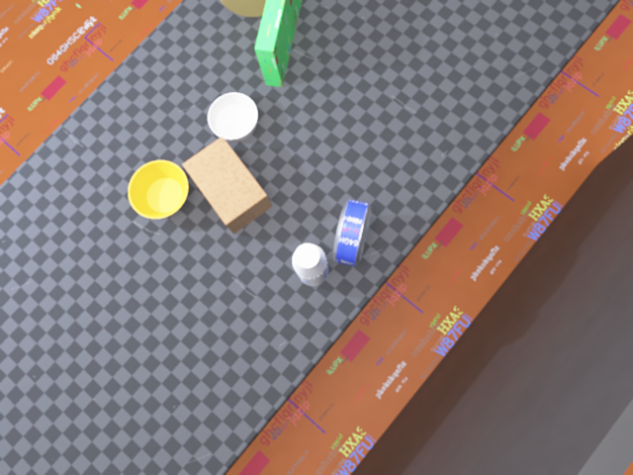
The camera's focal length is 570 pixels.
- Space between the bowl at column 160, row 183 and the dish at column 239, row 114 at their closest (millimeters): 73
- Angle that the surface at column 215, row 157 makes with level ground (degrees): 0
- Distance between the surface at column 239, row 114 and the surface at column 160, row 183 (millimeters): 156
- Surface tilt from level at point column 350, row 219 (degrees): 10
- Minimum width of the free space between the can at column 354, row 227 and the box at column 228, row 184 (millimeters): 106
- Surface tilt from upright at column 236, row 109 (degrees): 88
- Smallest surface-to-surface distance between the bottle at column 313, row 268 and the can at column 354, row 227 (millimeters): 9
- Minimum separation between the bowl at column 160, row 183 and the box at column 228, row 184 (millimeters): 6
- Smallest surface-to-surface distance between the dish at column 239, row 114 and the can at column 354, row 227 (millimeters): 181
